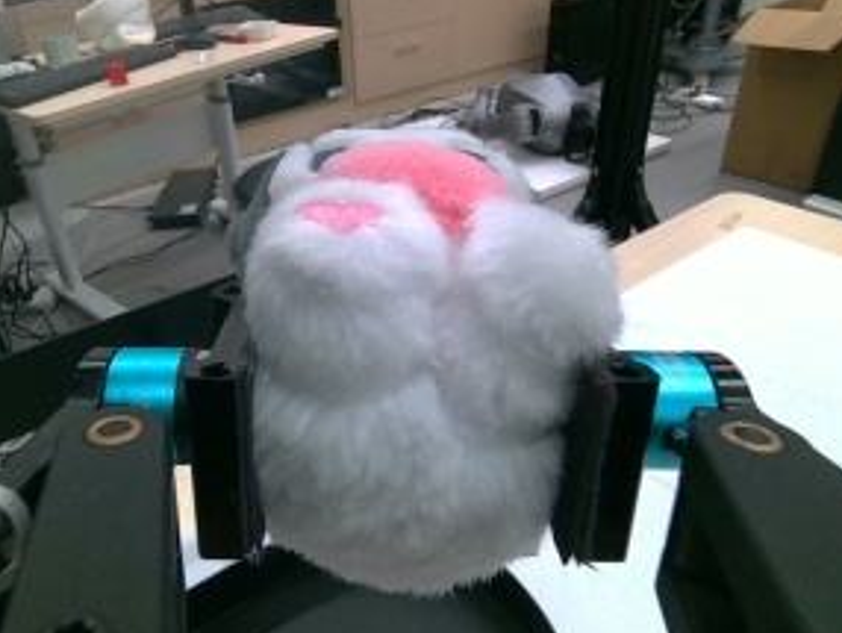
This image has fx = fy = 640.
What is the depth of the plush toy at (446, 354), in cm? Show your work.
Physical span ≈ 4.6 cm
Opposite edges: (254, 374), (618, 338)
Span in pixels = √((618 - 254)² + (374 - 338)²) = 366 px
Distance from the camera = focal length × physical span / span in pixels = 640 × 4.6 / 366 = 8.0 cm
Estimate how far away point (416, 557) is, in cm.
7.6
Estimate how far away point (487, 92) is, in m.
2.60
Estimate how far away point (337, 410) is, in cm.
7.5
